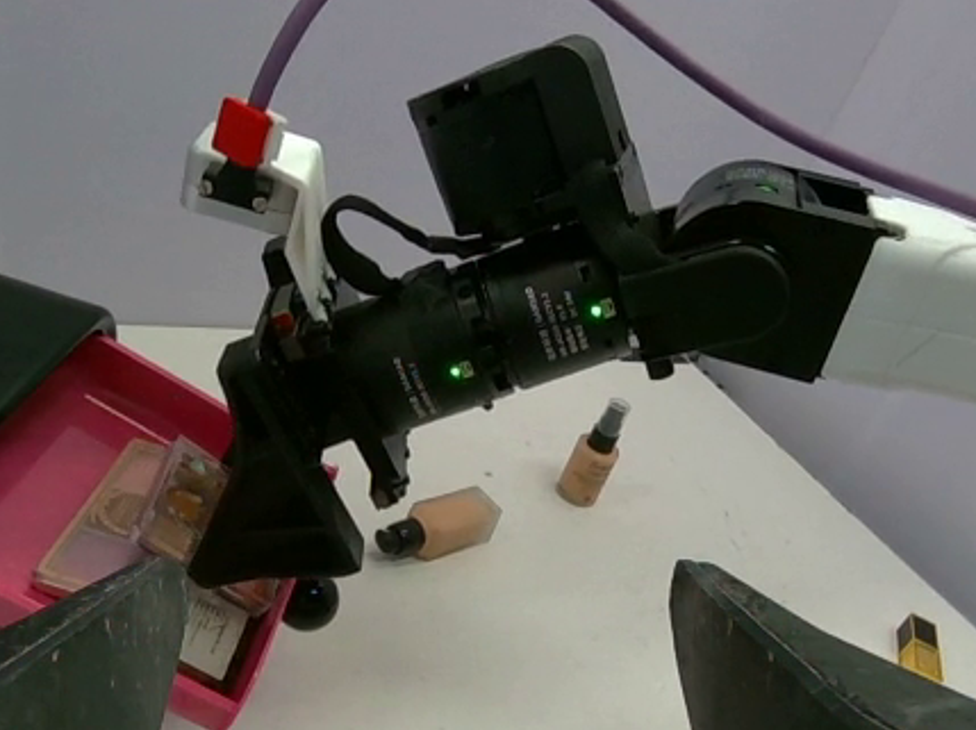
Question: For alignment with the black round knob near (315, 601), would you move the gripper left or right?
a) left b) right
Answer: a

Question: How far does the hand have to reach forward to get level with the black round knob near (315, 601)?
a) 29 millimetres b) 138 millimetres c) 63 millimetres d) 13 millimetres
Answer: b

